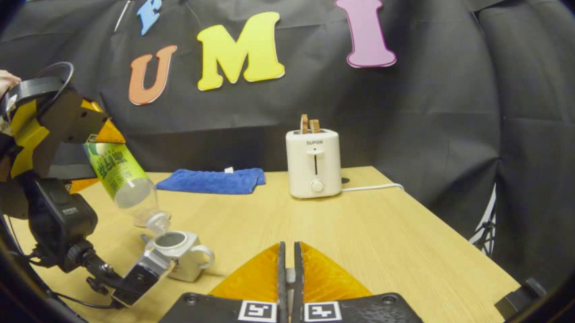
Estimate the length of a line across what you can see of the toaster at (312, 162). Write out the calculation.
True size ≈ 11.8 cm
Edges: (288, 164), (339, 161)
Size in pixels = √((339 - 288)² + (164 - 161)²) = 51 px
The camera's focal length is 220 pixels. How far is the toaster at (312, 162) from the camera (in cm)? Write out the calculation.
Distance = focal length × true size / size in pixels = 220 × 11.8 / 51 = 50.9 cm
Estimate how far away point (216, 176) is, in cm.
65.9
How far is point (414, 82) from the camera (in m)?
0.565
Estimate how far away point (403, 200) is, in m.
0.409
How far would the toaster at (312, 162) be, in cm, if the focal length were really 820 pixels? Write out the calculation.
Distance = focal length × true size / size in pixels = 820 × 11.8 / 51 = 189.7 cm
